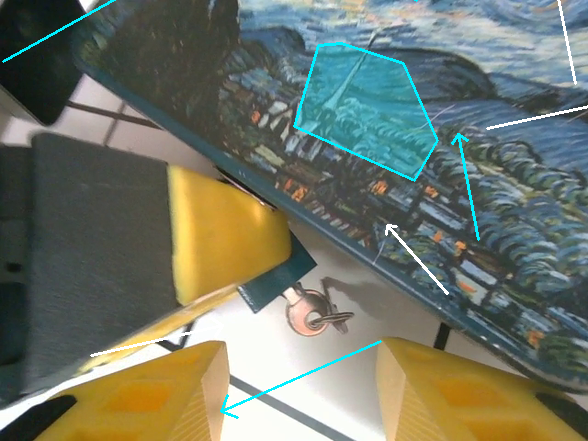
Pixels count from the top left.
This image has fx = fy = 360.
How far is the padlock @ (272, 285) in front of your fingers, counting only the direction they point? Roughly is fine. about 21 mm
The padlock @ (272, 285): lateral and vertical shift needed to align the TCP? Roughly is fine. left 9 mm and up 7 mm
